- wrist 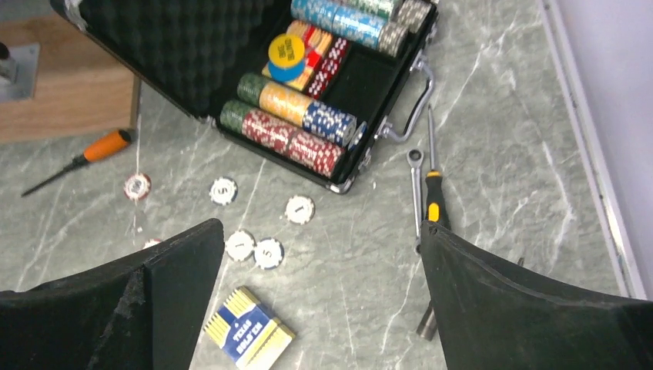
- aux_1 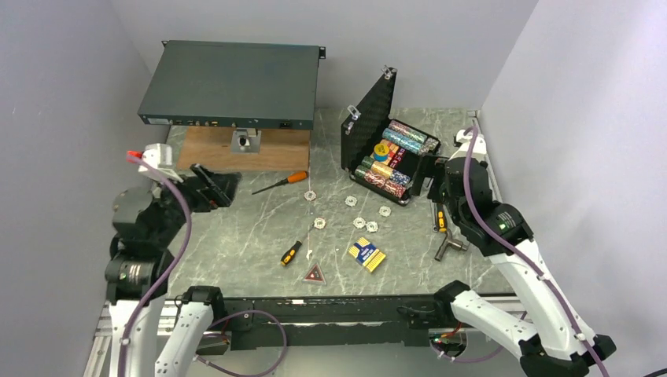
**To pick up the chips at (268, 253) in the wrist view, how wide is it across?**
approx. 3.9 centimeters

